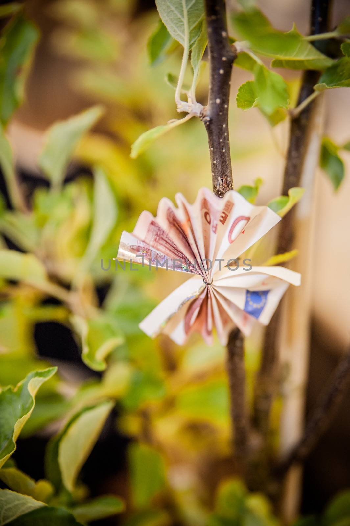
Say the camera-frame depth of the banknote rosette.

Approx. 17.4 centimeters.

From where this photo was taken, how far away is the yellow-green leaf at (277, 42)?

Approx. 16.0 centimeters.

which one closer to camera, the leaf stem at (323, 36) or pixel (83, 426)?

The leaf stem at (323, 36).

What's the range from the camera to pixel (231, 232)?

Approx. 16.5 centimeters.

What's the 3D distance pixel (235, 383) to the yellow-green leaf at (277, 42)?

Approx. 15.9 centimeters.

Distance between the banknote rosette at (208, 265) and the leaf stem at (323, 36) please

Approx. 10.7 centimeters.

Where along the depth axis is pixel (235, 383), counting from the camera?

Approx. 21.6 centimeters.

